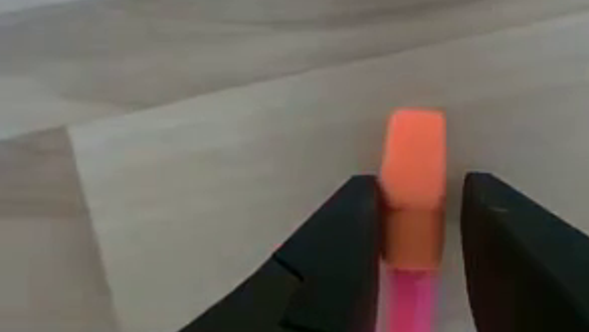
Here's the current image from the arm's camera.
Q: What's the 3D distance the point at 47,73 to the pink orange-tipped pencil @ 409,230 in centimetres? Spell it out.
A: Seven centimetres.
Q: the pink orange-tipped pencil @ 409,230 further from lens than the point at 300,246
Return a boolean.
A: True
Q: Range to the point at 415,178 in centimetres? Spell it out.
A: Ten centimetres.
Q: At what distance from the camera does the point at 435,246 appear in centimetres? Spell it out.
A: Ten centimetres.
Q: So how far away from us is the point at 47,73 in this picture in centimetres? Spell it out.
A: Eleven centimetres.
